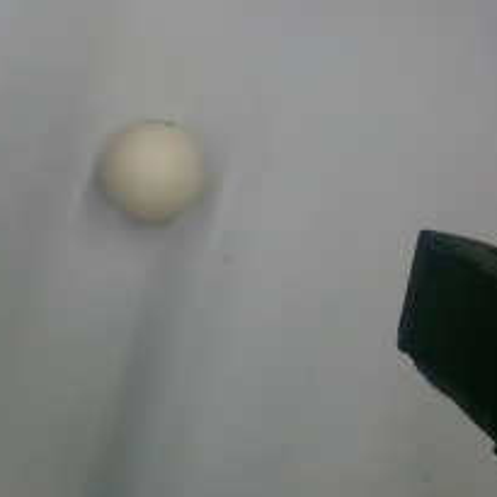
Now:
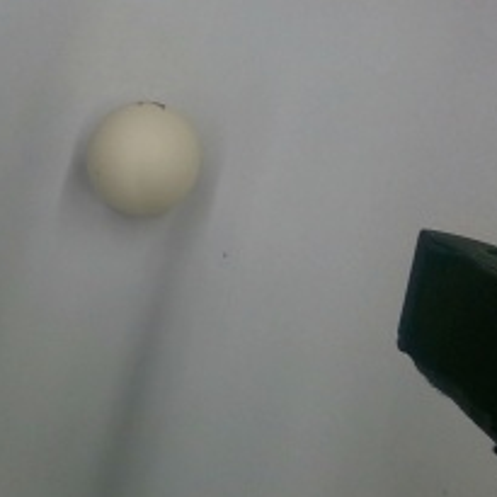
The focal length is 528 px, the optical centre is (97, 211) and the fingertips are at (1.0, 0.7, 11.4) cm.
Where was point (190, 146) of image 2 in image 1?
[195, 160]
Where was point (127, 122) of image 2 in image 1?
[138, 139]
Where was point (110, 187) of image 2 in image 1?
[122, 196]
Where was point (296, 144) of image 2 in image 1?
[295, 159]
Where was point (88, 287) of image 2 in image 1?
[100, 287]
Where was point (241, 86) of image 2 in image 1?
[244, 108]
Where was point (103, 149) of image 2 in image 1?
[117, 162]
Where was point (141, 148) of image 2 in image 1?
[149, 162]
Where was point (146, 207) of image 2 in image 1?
[155, 214]
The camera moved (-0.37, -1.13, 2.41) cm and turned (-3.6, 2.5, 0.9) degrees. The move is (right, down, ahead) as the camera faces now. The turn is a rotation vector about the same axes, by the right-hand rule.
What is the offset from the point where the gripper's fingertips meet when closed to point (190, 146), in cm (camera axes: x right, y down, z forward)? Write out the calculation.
Match in image 1: (195, 160)
Lens distortion: small
Without the rotation = (195, 160) rotated by (3.6, -2.5, -0.9) degrees = (171, 125)
Disparity in y = 125 - 146 = -21 px
Pixels from centre = 125 - 211 = -86 px
Depth = (focal length * move down - pixels from centre * move ahead) / disparity = (528 * (-1.13) - (-86) * 2.41) / (-21) = (-596.64 - (-207.26)) / (-21) = -389.38 / (-21) = 18.5 cm
Right of the camera = (x - centre x) * depth / focal length = (190 - 97) * 18.5 / 528 = 3.3 cm
Down from the camera = (y - centre y) * depth / focal length = (146 - 211) * 18.5 / 528 = -2.3 cm
Offset = (right, down, depth) - fingertips = (3.3, -2.3, 18.5) - (1.0, 0.7, 11.4) = (2.3, -3.0, 7.1) cm
Between the fingers? no
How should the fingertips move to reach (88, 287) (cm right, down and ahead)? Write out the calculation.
Match in image 1: (100, 287)
Lens distortion: small
Without the rotation = (100, 287) rotated by (3.6, -2.5, -0.9) degrees = (78, 254)
Disparity in y = 254 - 287 = -33 px
Pixels from centre = 254 - 211 = 43 px
Depth = (focal length * move down - pixels from centre * move ahead) / disparity = (528 * (-1.13) - 43 * 2.41) / (-33) = (-596.64 - 103.63) / (-33) = -700.27 / (-33) = 21.2 cm
Right of the camera = (x - centre x) * depth / focal length = (88 - 97) * 21.2 / 528 = -0.4 cm
Down from the camera = (y - centre y) * depth / focal length = (287 - 211) * 21.2 / 528 = 3.1 cm
Offset = (right, down, depth) - fingertips = (-0.4, 3.1, 21.2) - (1.0, 0.7, 11.4) = (-1.4, 2.4, 9.8) cm
Between the fingers? no
